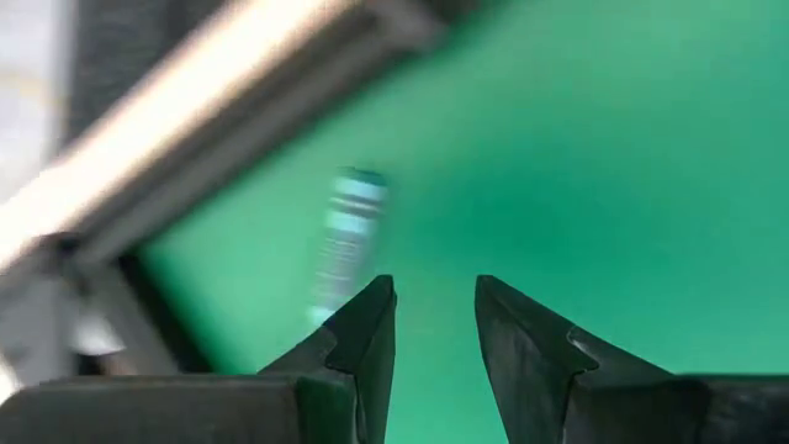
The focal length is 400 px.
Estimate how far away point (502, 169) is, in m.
0.128
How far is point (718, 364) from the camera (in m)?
0.123
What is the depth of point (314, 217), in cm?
14.7
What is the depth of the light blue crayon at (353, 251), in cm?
15.5
